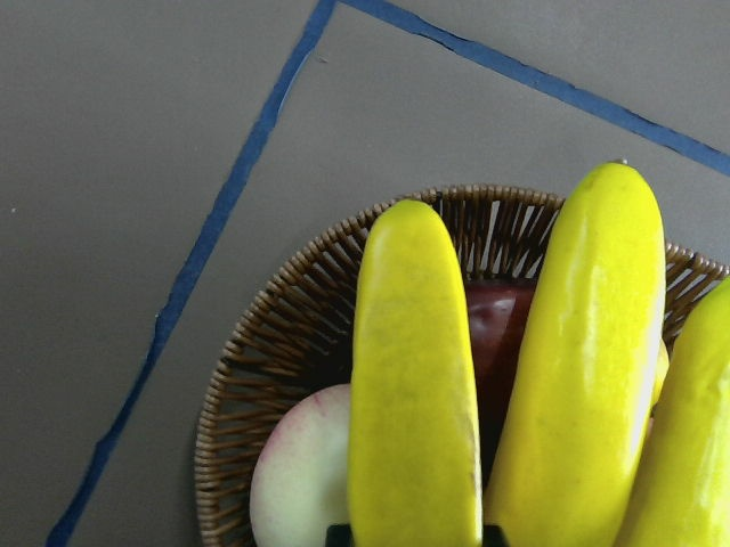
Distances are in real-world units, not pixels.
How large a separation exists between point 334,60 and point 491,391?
18.3cm

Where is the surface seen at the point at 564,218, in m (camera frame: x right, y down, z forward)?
(0.069, -0.019, 0.183)

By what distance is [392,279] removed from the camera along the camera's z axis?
0.149 meters

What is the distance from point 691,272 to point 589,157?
7.8 cm

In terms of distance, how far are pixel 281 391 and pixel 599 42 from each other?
23.6 cm

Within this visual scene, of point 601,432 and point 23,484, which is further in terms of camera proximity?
point 23,484

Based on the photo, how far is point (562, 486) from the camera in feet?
0.499

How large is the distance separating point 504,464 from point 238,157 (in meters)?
0.190

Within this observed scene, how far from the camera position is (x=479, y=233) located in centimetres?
23.4

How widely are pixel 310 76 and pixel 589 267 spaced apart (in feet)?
0.572

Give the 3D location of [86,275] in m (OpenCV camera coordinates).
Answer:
(-0.140, 0.002, 0.263)

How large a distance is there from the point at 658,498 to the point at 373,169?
18.3cm

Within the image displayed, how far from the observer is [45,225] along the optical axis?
0.869 ft

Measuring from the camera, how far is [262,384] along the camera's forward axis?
0.227 m

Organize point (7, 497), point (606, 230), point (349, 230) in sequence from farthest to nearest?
point (7, 497)
point (349, 230)
point (606, 230)

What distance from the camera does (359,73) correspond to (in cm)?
27.0

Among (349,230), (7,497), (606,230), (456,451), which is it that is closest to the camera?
(456,451)

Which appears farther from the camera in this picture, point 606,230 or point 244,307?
point 244,307

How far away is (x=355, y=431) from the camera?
144 millimetres

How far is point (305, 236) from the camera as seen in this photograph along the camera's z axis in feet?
0.864

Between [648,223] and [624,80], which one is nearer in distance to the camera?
[648,223]

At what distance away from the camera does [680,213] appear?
26.4cm

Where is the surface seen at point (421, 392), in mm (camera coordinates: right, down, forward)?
(14, 31, 137)
